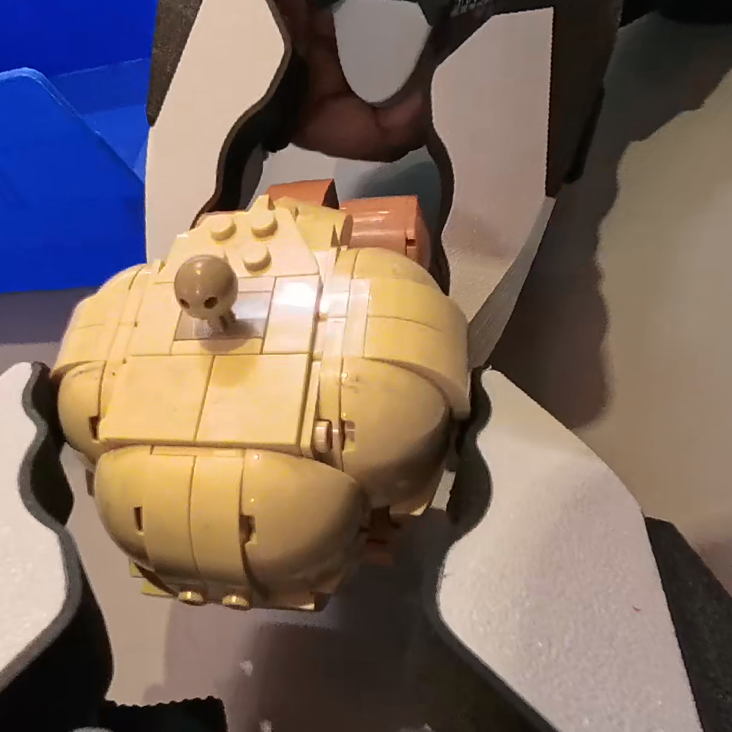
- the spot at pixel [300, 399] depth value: 9.5 centimetres
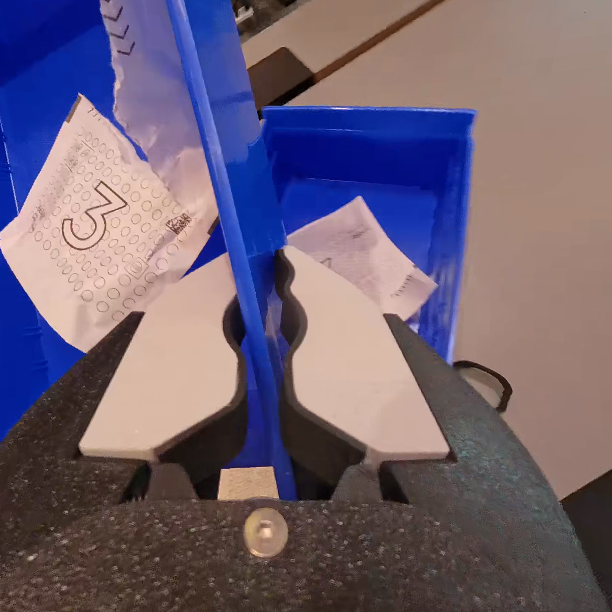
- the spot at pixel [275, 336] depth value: 11.8 centimetres
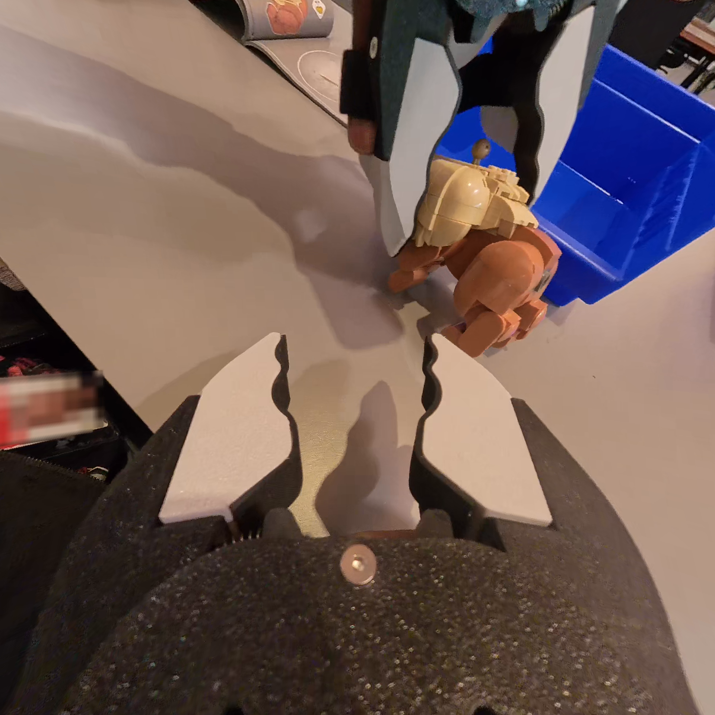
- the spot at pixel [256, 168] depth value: 25.0 centimetres
